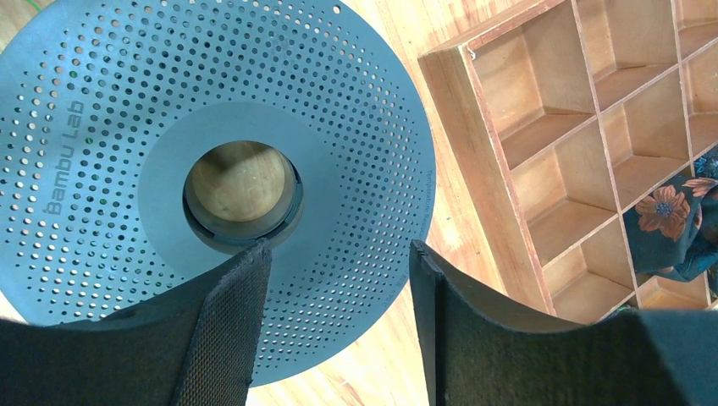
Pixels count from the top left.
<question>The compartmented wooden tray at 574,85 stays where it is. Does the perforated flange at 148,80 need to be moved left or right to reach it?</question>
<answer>right</answer>
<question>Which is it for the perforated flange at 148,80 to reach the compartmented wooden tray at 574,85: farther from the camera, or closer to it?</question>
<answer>farther</answer>
